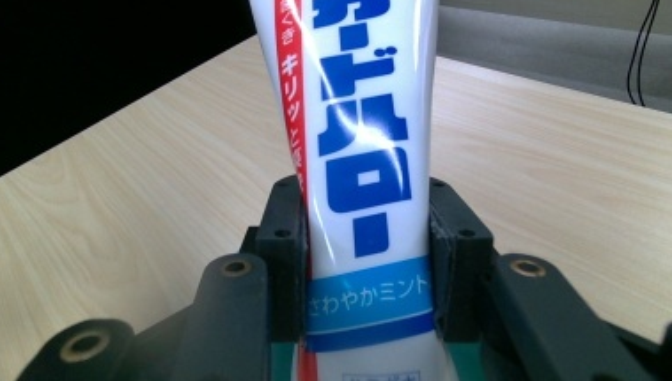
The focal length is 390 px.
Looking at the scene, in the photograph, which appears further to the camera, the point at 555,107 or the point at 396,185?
the point at 555,107

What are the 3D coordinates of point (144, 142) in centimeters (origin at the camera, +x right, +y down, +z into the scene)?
(-19.2, -4.8, 37.8)

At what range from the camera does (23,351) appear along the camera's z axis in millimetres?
233

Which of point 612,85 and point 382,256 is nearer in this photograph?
point 382,256

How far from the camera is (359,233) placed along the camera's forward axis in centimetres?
8.7

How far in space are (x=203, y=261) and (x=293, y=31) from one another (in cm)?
21.0

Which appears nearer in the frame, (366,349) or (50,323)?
(366,349)

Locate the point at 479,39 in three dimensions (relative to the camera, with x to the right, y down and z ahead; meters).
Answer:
(0.551, -0.580, 1.482)

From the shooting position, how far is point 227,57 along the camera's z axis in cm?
48.6

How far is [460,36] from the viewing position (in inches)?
60.44

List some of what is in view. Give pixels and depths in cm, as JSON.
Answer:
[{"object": "tube", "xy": [351, 139], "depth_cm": 8.9}]

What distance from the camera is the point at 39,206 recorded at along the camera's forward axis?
332 millimetres

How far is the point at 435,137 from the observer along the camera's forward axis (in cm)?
31.5

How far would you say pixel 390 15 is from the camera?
88mm

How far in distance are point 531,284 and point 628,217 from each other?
22.0 centimetres

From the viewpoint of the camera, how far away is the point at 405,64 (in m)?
0.09

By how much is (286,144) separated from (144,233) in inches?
5.34

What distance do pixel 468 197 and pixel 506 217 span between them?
0.03 m
